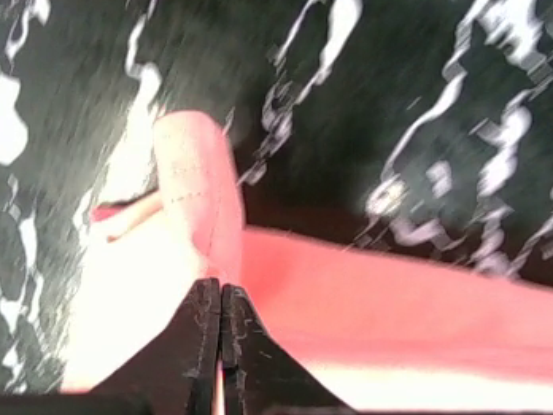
**Question:** What distance is there between the point at column 477, row 174 and the point at column 59, row 250, in cm? Format: JSON
**Answer:** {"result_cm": 15.7}

**Question:** From this vantage point, how far off is the point at column 197, row 56, in cm? Format: JSON
**Answer:** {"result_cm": 21.9}

**Question:** The point at column 552, row 166 to the point at column 197, row 56, how far, in cm? Format: JSON
**Answer:** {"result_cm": 13.0}

